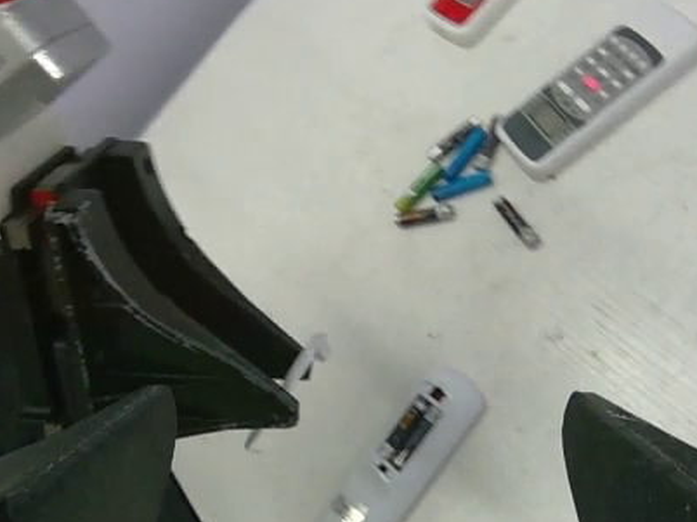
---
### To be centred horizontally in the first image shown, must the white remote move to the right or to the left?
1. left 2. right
1. left

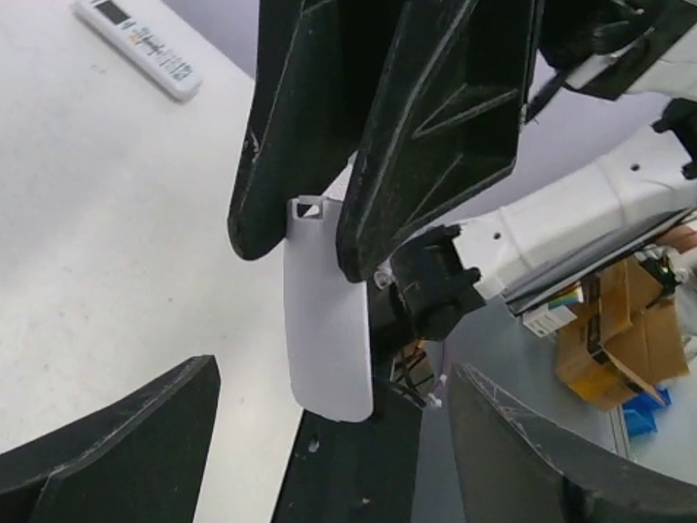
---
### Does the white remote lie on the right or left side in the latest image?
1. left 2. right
1. left

